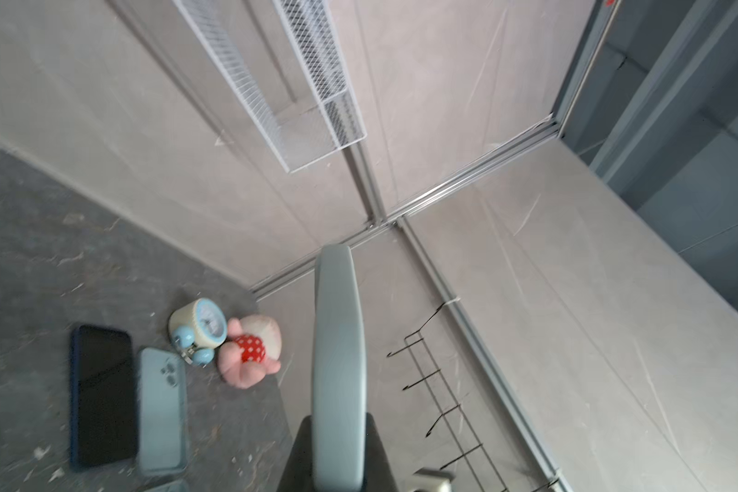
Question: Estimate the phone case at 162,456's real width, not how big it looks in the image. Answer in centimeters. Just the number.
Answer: 6.8

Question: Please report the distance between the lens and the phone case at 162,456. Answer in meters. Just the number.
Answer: 0.390

